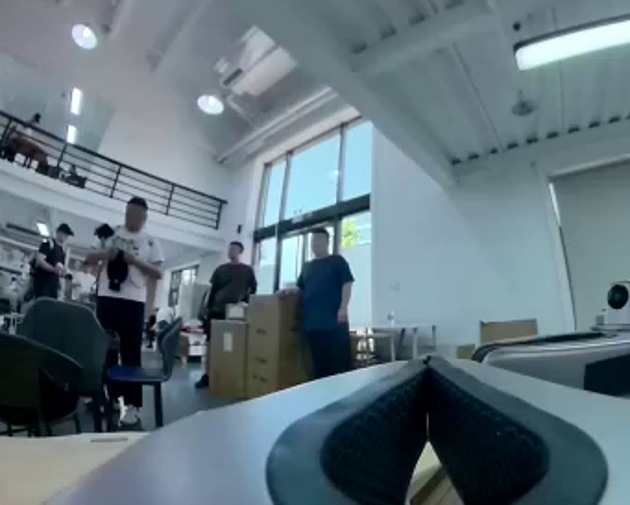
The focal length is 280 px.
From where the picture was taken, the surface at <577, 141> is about 193.7 centimetres away.
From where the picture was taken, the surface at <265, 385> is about 258.2 centimetres away.
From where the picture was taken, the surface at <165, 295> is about 704.5 centimetres away.
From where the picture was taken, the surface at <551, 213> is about 220.0 centimetres away.
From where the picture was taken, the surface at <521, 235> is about 242.1 centimetres away.
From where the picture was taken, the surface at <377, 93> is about 190.3 centimetres away.
